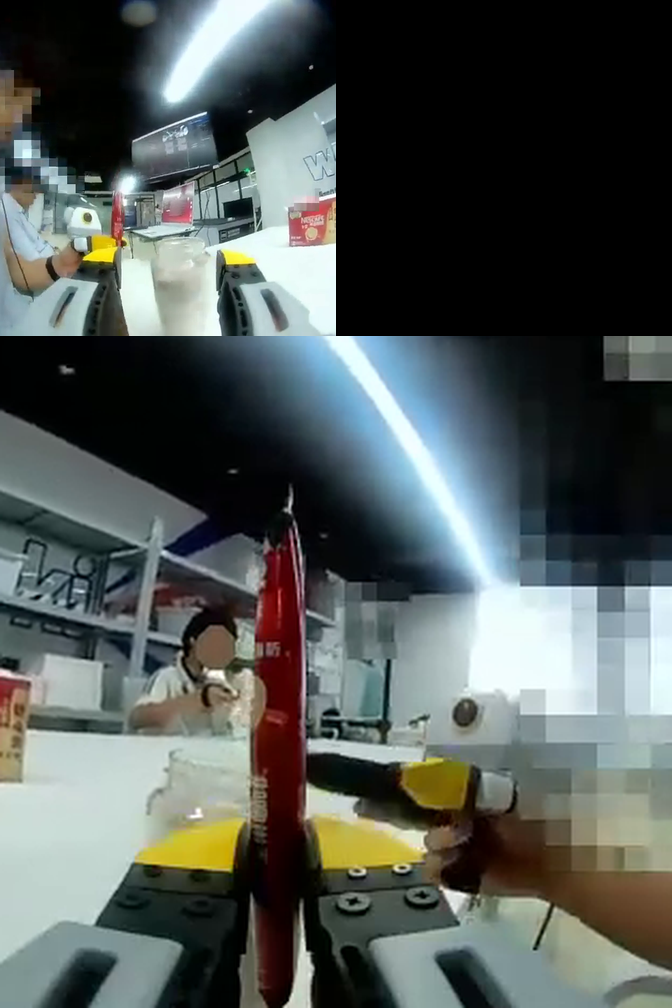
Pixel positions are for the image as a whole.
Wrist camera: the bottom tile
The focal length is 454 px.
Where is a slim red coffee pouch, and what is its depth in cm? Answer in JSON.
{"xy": [279, 736], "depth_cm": 10.3}
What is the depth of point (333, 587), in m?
5.164
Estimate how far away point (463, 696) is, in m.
0.318
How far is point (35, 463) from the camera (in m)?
2.676
